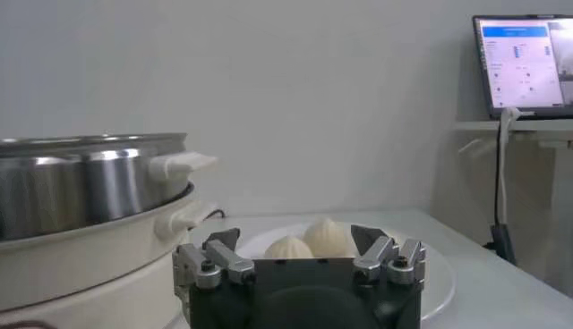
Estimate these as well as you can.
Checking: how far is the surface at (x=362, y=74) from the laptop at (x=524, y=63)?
39.7 centimetres.
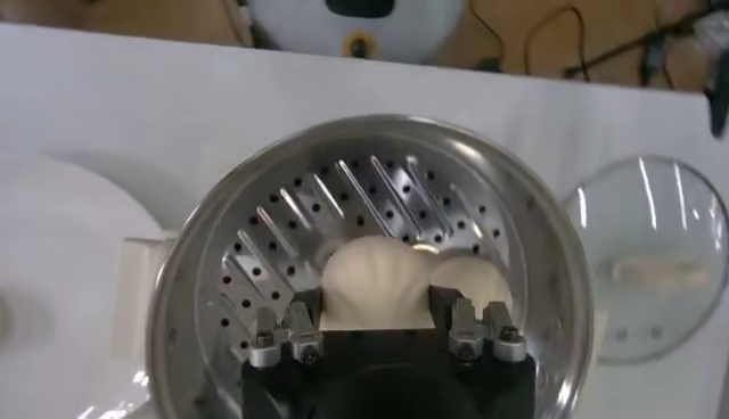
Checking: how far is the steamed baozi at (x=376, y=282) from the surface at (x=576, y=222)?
37.7 centimetres.
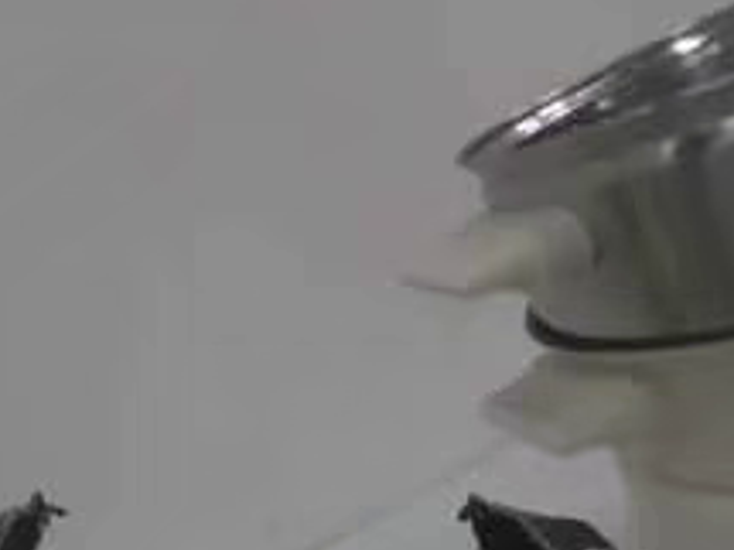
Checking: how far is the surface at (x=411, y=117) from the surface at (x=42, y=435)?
30.4 centimetres.
